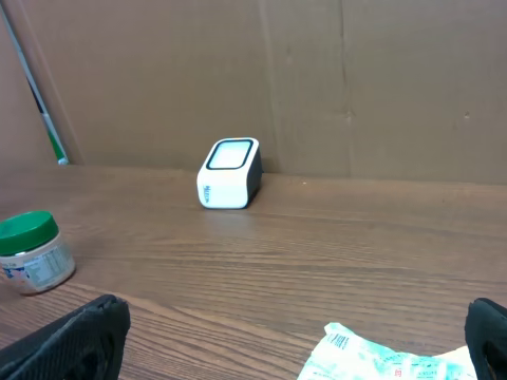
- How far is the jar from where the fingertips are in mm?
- 439 millimeters
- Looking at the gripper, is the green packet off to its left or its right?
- right
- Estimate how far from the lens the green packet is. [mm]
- 269 millimeters
